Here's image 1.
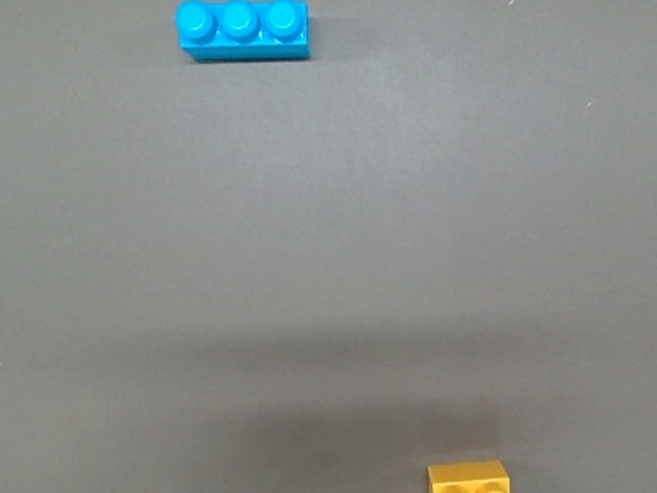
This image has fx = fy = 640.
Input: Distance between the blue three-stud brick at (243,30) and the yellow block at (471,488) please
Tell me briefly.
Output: About 392mm, straight-line.
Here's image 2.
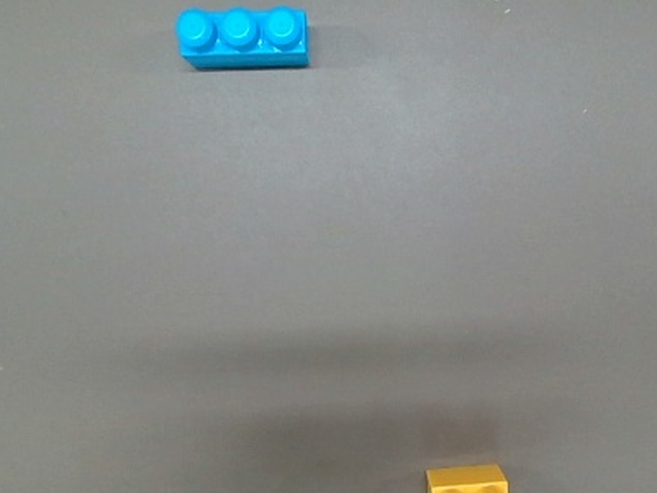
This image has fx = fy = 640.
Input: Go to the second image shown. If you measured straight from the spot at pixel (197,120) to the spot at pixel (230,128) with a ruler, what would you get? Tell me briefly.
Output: I get 27mm.
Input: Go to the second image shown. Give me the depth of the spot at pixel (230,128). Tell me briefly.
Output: About 525mm.
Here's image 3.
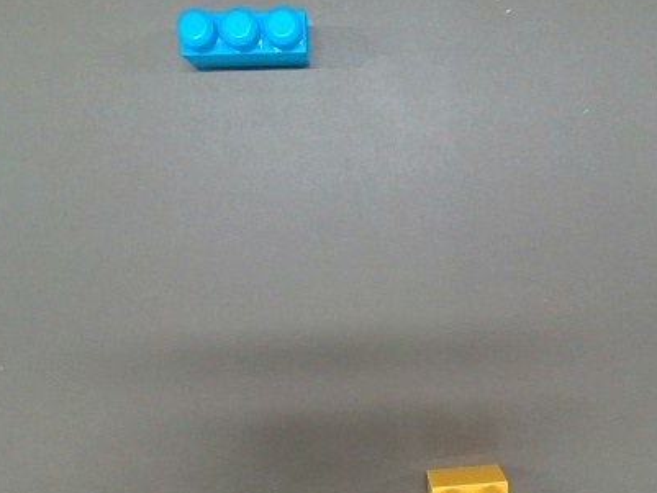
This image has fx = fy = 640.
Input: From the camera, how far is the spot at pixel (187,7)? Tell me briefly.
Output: It's about 522mm away.
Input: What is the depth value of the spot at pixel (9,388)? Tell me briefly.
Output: The depth is 545mm.
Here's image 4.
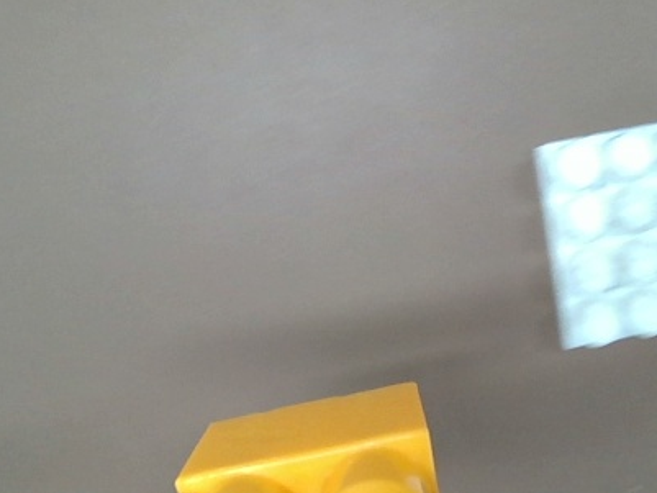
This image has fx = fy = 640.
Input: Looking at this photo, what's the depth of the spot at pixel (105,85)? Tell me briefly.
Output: The camera is 389mm from the spot at pixel (105,85).
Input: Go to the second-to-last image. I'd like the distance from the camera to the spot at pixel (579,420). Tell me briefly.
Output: It's roughly 528mm from the lens.
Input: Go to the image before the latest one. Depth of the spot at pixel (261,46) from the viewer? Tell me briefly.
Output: That's 488mm.
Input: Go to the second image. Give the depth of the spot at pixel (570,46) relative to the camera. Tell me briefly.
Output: Depth: 511mm.
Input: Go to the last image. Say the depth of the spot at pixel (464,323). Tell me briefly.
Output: That's 393mm.
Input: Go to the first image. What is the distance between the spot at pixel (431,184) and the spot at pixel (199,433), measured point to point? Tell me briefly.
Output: Close to 287mm.
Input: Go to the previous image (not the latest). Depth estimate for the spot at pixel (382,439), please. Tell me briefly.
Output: 535mm from the camera.
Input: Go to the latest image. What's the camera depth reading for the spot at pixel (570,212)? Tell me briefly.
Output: It's 373mm away.
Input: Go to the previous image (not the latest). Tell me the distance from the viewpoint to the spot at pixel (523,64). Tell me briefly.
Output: I'd estimate 513mm.
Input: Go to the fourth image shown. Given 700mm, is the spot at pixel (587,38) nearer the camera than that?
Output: Yes
